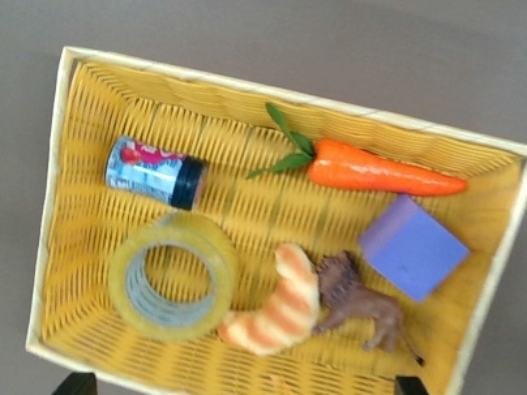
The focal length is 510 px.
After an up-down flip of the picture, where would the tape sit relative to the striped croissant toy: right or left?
left

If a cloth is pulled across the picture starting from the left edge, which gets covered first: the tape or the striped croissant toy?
the tape

